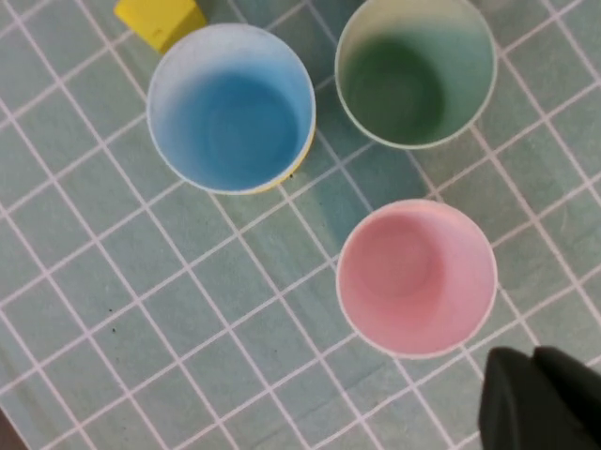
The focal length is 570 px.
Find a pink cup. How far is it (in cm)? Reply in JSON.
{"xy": [416, 278], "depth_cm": 34.4}
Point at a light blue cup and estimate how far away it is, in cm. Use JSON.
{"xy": [230, 107], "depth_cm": 33.5}
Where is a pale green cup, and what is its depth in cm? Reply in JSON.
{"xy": [416, 60], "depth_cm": 34.0}
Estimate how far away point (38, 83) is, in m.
0.355
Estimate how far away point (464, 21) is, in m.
0.311
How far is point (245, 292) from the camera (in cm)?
35.4
